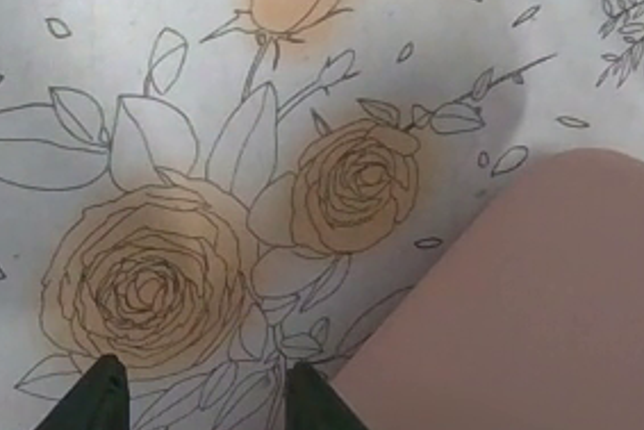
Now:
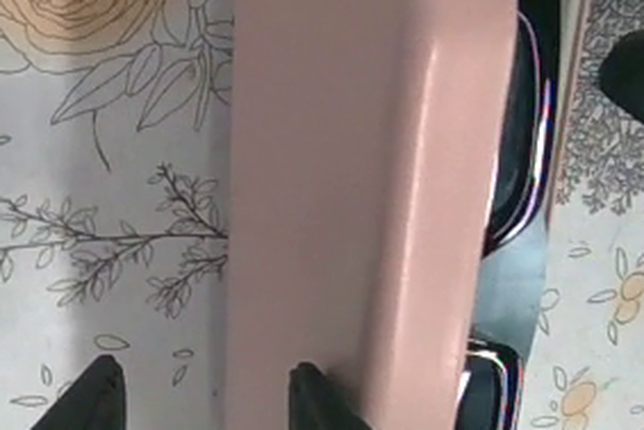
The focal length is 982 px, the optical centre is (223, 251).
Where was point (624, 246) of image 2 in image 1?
out of view
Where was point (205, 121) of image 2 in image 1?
[276, 423]
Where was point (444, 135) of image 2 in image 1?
out of view
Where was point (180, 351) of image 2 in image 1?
out of view
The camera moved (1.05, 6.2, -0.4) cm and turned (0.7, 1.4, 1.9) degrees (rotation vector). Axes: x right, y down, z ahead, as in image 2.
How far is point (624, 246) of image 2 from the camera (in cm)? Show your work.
Match in image 1: out of view, so can't triangulate
Estimated depth ≈ 26.8 cm
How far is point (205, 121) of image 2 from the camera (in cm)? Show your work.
Match in image 1: (276, 423)
Lens distortion: small
Without the rotation = (276, 423) rotated by (-0.7, -1.4, -1.9) degrees = (258, 434)
Disparity in y = 434 - 121 = 313 px
Pixels from centre = 434 - 251 = 183 px
Depth = (focal length * move down - pixels from centre * move ahead) / disparity = (982 * 6.2 - 183 * (-0.4)) / 313 = (6088.4 - (-73.2)) / 313 = 6161.6 / 313 = 19.7 cm
